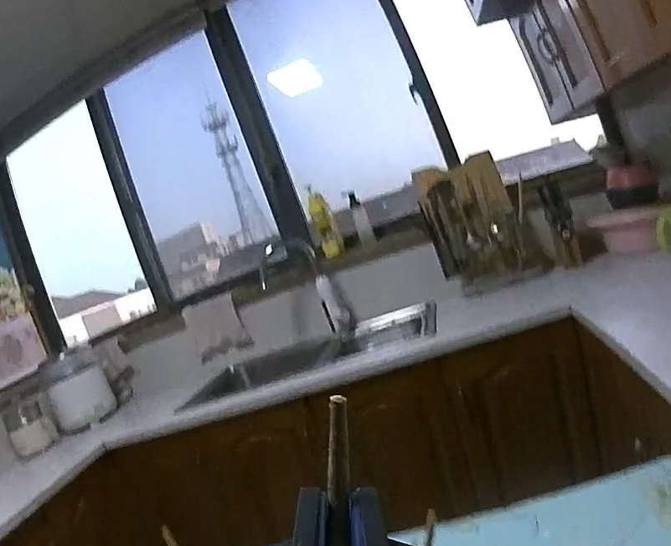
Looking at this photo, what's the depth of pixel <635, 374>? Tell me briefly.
Maybe 0.75 meters.
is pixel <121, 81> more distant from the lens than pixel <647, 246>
yes
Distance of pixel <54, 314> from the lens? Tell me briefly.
It's about 2.27 meters away.
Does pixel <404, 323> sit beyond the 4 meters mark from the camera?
no
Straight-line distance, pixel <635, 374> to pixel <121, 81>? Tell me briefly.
It's about 2.26 meters.
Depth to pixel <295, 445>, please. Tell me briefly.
Close to 1.33 meters.
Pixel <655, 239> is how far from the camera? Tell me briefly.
Pixel <655, 239> sits about 1.30 meters away.
